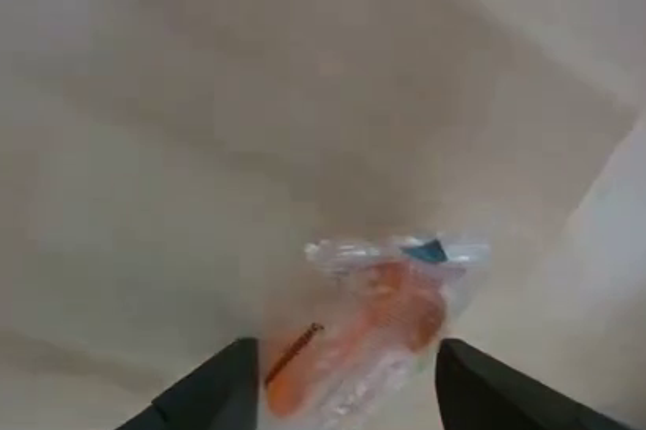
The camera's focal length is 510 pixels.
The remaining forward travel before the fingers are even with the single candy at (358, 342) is 0.5 in.
